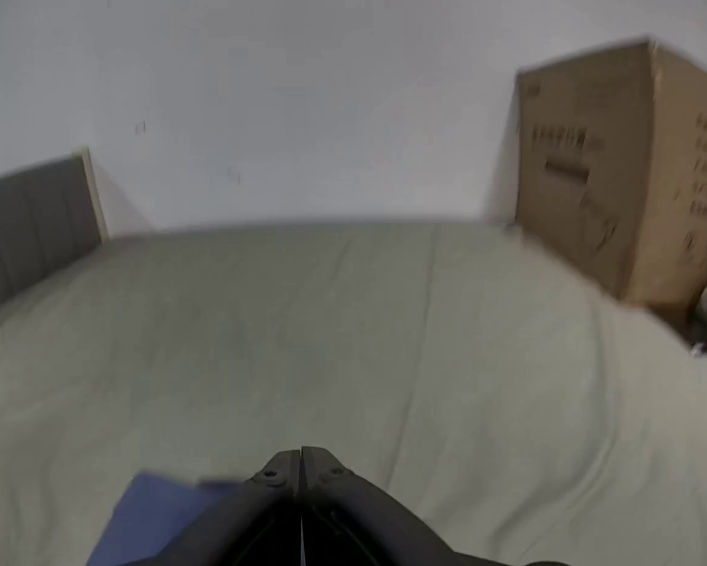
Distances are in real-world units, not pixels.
The vector from the spot at 163,405 to the spot at 454,544 has a length of 12.9 inches.
In camera coordinates, the spot at 198,294 has a depth of 24.4 inches.
The camera is separated from the spot at 403,160 by 40.0 inches.
The distance separating the spot at 137,518 and the spot at 163,174 is roughly 48.0 inches.
The spot at 403,160 lies at a distance from the spot at 198,294 of about 28.2 inches.
Judging by eye, the spot at 163,174 is 44.1 inches from the camera.
Given the spot at 163,405 and the spot at 137,518, the farther one from the lens is the spot at 163,405.
Between the spot at 350,17 and the spot at 454,544, the object deeper in the scene is the spot at 350,17.
